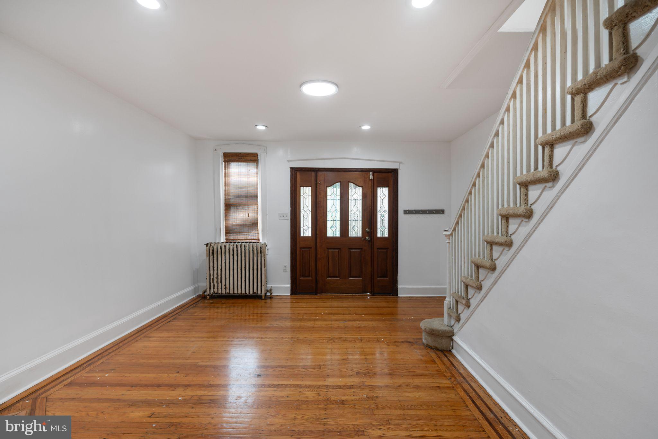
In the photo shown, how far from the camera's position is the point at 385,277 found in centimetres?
509

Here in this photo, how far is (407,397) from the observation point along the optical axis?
211 cm

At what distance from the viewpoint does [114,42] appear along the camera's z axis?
2.14m

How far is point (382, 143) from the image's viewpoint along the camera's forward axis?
199 inches

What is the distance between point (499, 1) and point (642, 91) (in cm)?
103

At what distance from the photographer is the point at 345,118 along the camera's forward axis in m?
3.84

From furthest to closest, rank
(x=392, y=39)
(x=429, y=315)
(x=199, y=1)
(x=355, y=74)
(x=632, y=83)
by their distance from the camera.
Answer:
(x=429, y=315) → (x=355, y=74) → (x=392, y=39) → (x=199, y=1) → (x=632, y=83)

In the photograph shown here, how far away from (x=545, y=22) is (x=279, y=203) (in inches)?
161

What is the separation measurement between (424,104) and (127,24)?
283cm

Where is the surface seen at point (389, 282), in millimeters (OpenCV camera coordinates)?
(1072, 1117, 5074)

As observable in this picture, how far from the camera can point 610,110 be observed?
1.25m

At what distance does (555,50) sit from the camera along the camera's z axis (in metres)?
1.59

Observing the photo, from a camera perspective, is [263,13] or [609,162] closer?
[609,162]

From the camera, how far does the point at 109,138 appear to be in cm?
302

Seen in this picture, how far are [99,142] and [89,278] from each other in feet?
4.43

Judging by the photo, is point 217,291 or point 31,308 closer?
point 31,308

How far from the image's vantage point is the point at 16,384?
6.91ft

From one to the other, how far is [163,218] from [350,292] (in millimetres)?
3175

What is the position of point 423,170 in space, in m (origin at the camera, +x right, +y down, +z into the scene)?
(1.65, -0.86, 5.05)

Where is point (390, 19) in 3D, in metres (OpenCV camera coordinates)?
(0.40, -1.31, 1.89)

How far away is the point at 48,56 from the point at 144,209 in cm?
170

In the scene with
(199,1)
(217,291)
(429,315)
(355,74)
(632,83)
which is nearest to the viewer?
(632,83)
